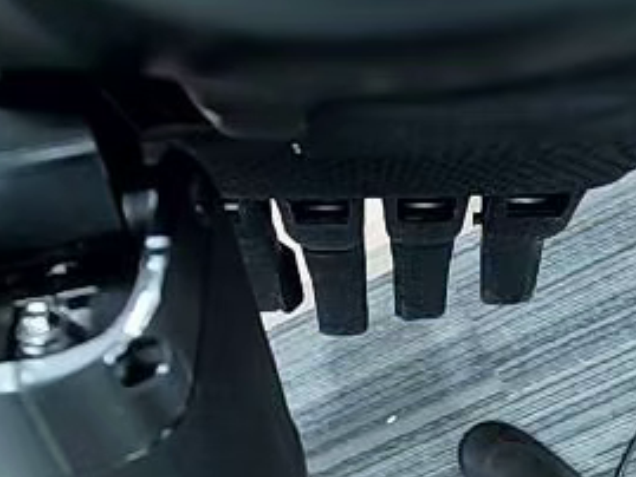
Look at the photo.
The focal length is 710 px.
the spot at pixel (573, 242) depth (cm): 63.5
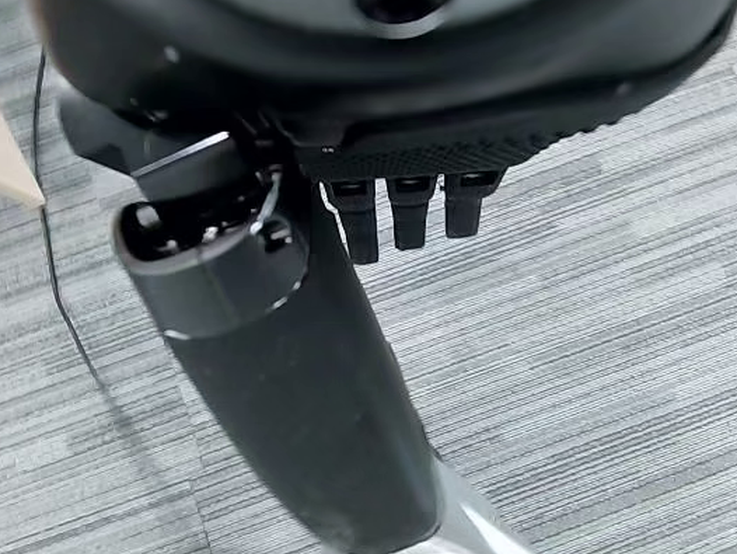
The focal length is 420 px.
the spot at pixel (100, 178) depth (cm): 60.8
